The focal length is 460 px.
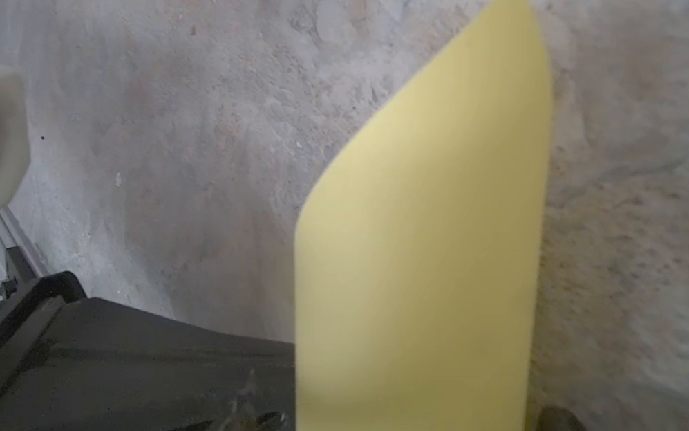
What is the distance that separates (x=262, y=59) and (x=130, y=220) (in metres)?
0.151

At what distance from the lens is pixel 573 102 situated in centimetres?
8.3

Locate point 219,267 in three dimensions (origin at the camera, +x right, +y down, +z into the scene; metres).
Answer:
(-0.050, 0.018, 0.199)

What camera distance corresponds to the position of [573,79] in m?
0.082

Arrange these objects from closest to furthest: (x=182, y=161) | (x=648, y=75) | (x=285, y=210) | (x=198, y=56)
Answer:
(x=648, y=75) → (x=285, y=210) → (x=198, y=56) → (x=182, y=161)

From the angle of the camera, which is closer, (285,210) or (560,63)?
(560,63)

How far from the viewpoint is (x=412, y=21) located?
10.7 cm

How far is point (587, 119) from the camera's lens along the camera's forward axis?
3.21 inches

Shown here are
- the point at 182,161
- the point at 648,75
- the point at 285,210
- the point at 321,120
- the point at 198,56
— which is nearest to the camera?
the point at 648,75

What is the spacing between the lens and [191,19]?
0.185m

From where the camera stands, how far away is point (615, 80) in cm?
7.7

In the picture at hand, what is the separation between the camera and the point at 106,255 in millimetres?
306

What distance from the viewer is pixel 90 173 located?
12.09 inches

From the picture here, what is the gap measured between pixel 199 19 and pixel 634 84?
15.9 cm

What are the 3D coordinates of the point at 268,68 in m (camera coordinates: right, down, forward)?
(-0.025, -0.046, 0.153)

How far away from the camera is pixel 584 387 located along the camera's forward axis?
0.092m

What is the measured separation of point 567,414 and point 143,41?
0.220 m

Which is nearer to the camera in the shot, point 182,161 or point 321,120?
point 321,120

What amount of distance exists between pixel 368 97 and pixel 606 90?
0.199 feet

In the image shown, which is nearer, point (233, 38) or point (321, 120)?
point (321, 120)

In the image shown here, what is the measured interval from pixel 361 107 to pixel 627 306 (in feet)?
0.252

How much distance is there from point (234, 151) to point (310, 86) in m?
0.050

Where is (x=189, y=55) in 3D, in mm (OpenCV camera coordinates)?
(-62, -61, 191)
